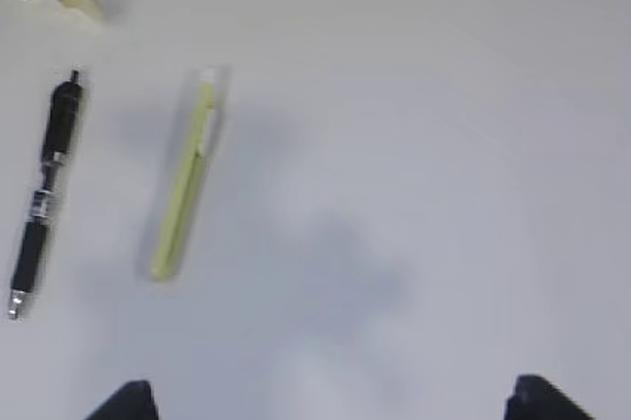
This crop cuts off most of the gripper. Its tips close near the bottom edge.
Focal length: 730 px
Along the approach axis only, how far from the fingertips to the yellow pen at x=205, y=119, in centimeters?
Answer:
30.7
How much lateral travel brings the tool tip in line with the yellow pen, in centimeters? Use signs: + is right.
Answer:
-6.3
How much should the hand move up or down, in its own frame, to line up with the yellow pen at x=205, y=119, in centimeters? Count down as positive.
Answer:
3.1
